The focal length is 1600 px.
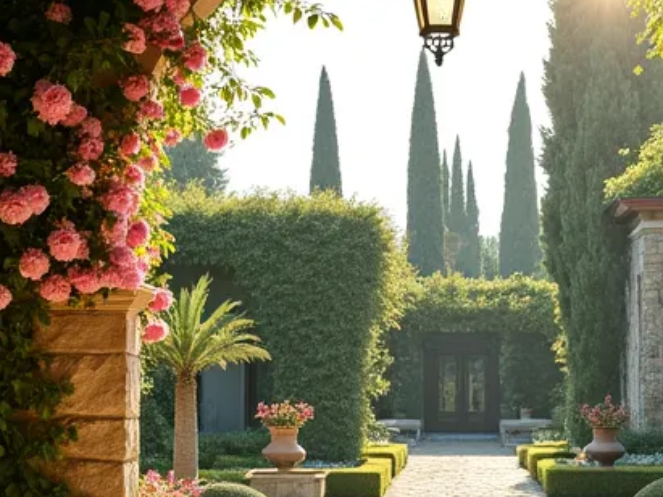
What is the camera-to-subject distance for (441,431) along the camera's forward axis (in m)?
35.2

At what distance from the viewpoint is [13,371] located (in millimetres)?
6958

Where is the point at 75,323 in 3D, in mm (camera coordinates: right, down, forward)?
(-1118, 330, 7079)

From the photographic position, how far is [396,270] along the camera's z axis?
2260cm

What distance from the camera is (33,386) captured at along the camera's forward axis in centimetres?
695

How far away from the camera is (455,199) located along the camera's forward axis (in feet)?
190

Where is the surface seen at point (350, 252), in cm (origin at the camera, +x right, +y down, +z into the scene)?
(26, 6, 2145)

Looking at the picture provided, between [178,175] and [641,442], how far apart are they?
3301 centimetres

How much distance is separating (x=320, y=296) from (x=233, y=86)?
12.9 metres

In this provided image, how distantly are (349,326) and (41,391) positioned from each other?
14367 millimetres

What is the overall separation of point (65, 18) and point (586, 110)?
810 inches

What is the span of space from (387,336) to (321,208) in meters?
11.8

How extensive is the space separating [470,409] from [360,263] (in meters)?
14.4

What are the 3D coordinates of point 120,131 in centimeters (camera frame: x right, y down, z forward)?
(-91, -51, 703)

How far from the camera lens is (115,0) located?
6.99 metres

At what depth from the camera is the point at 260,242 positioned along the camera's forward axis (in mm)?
21665

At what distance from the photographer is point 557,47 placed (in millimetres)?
28133

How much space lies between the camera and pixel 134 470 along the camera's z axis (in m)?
7.34
